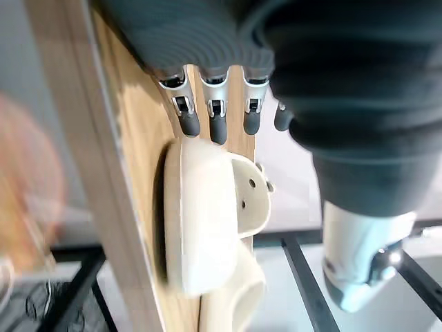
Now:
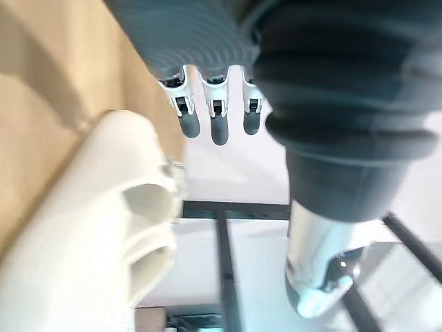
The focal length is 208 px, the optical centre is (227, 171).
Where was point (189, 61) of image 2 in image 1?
on the gripper
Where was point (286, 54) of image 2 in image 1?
on the gripper
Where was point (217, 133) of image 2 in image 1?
on the gripper
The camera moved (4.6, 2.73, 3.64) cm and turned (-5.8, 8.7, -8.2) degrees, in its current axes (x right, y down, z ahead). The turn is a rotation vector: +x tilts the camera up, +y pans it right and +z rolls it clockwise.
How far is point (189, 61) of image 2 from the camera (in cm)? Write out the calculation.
Match in image 1: it moves with the camera, so can't triangulate
Depth ≈ 7.0 cm
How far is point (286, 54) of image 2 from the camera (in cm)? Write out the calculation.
Match in image 1: it moves with the camera, so can't triangulate
Depth ≈ 5.3 cm
